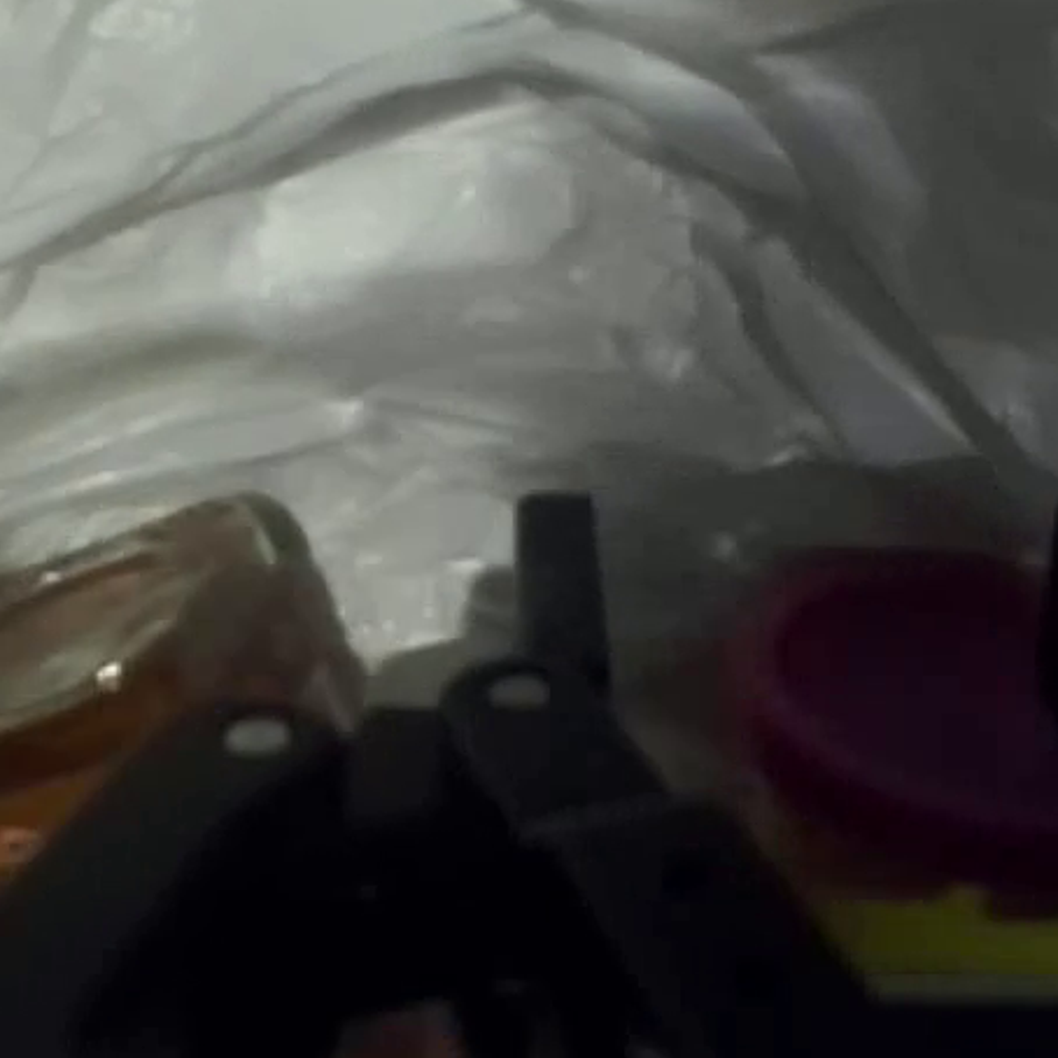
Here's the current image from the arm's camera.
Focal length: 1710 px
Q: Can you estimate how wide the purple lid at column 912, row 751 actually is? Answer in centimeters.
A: 2.7 cm wide.
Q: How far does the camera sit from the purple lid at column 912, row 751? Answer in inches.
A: 6.4 in, roughly.
